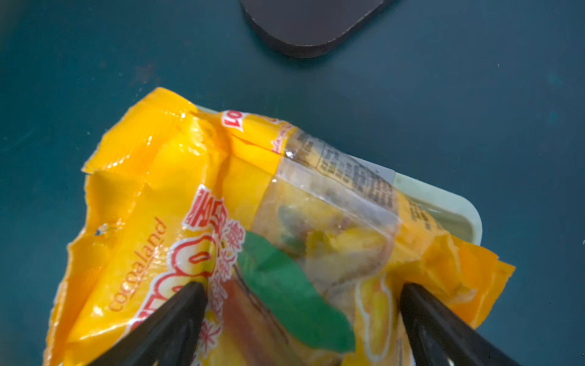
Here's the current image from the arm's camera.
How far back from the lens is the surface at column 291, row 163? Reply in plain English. I'd say 8.7 centimetres.
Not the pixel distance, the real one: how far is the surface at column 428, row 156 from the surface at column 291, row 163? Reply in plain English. Roughly 18.9 centimetres in a straight line.
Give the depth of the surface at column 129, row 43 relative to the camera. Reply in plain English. It's about 18.7 centimetres away.
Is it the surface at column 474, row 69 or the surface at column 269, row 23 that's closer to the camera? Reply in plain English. The closer one is the surface at column 269, row 23.
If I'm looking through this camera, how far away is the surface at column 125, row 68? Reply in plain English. Its depth is about 18.6 centimetres.
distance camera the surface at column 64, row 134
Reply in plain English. Somewhere near 17.9 centimetres.
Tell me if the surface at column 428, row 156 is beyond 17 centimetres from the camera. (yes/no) yes
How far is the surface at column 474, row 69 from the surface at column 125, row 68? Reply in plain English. Roughly 35.2 centimetres in a straight line.
